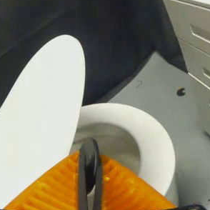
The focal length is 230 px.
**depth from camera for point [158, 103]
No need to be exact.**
Approx. 101 centimetres

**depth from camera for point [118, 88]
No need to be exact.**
Approx. 123 centimetres

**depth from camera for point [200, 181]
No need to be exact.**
Approx. 67 centimetres

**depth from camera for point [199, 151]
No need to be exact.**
Approx. 75 centimetres

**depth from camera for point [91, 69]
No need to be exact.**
Approx. 115 centimetres

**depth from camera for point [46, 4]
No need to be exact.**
Approx. 89 centimetres

